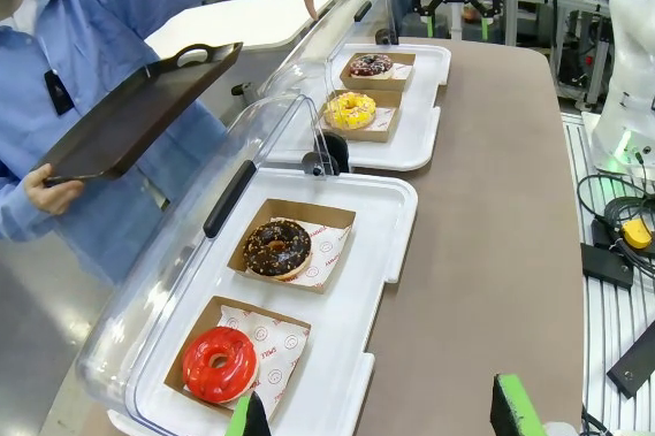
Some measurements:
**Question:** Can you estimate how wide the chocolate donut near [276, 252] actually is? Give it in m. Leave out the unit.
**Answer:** 0.089

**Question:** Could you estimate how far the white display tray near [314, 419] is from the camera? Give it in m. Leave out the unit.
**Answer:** 0.433

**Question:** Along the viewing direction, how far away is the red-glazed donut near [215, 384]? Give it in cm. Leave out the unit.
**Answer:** 43.8

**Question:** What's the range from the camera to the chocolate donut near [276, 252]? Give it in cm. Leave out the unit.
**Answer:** 54.5

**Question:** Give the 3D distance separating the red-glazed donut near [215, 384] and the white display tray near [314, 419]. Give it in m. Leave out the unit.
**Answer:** 0.116

